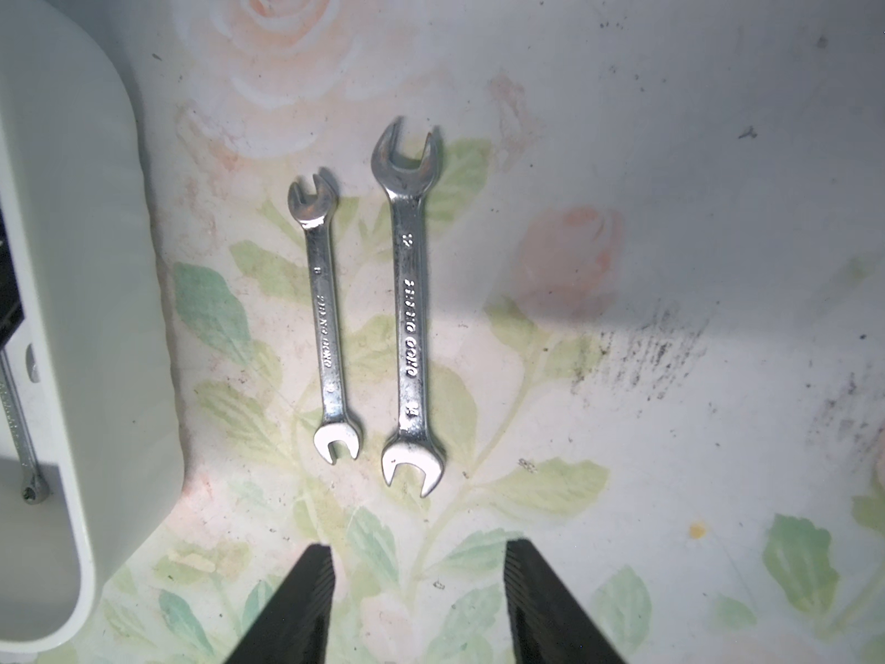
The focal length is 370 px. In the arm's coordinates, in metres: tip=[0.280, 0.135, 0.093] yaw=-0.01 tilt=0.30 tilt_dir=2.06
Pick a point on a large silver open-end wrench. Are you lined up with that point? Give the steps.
Large silver open-end wrench: pixel (412, 448)
Where the gripper would land: (433, 417)
Gap right in the image ~ -0.009 m
Gap up in the image ~ -0.013 m
Image right, in the arm's axes = (cos(yaw), sin(yaw)) = (cos(-0.01), sin(-0.01)) = (1.000, -0.010)
Image up, in the arm's axes = (-sin(yaw), cos(yaw)) = (0.010, 1.000)
Move = gap right * image right + gap up * image up = -0.009 * (1.000, -0.010) + (-0.013) * (0.010, 1.000) = (-0.009, -0.013) m
Target = tip + move = (0.280, 0.135) + (-0.009, -0.013) = (0.271, 0.122) m
Distance to move = sqrt((-0.009)**2 + (-0.013)**2) = 0.016 m
Lined up (within 0.02 m)? 0.016 < 0.02, so yes
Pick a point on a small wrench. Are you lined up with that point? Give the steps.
Small wrench: pixel (313, 213)
Where the gripper would land: (433, 417)
Gap right in the image ~ -0.052 m
Gap up in the image ~ 0.085 m
Image right, in the arm's axes = (cos(yaw), sin(yaw)) = (cos(-0.01), sin(-0.01)) = (1.000, -0.010)
Image up, in the arm's axes = (-sin(yaw), cos(yaw)) = (0.010, 1.000)
Move = gap right * image right + gap up * image up = -0.052 * (1.000, -0.010) + 0.085 * (0.010, 1.000) = (-0.051, 0.086) m
Target = tip + move = (0.280, 0.135) + (-0.051, 0.086) = (0.229, 0.221) m
Distance to move = sqrt((-0.051)**2 + 0.086**2) = 0.100 m
Lined up (within 0.02 m)? 0.100 >= 0.02, so no
